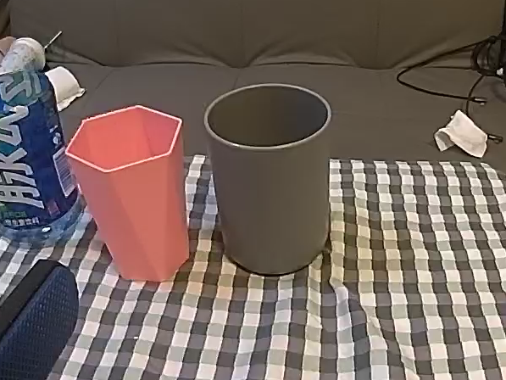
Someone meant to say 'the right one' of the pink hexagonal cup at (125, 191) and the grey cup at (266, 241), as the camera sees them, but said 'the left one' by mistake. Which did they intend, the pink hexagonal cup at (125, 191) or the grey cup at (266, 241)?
the grey cup
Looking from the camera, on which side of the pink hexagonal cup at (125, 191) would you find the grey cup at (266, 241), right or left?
right
